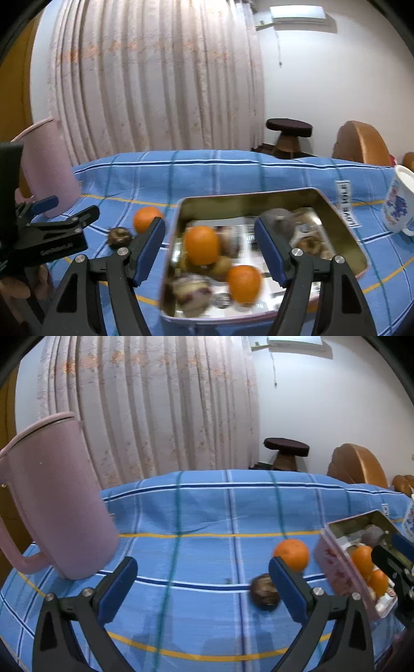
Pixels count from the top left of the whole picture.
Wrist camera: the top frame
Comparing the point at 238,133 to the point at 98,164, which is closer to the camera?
the point at 98,164

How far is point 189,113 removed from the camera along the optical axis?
120.7 centimetres

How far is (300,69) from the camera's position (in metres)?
1.545

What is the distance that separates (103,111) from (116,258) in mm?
979

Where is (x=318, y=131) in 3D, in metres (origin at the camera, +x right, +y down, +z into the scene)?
(1.579, -0.663, 1.816)

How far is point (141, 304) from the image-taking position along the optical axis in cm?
11.6

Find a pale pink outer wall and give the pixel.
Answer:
[362, 274]

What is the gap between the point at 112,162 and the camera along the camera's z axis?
0.315 metres

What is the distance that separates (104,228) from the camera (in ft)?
0.702

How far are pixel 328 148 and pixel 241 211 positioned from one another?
7.824 ft

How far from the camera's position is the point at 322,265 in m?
0.061

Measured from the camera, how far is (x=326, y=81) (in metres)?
1.402

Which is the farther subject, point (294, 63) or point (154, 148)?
point (294, 63)

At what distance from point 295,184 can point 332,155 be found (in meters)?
2.034

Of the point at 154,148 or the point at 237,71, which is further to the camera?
the point at 237,71

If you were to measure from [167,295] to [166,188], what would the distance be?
0.191 m

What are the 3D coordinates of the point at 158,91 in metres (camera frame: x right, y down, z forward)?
(-0.363, -0.617, 0.976)

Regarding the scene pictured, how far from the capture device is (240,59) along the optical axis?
1513mm
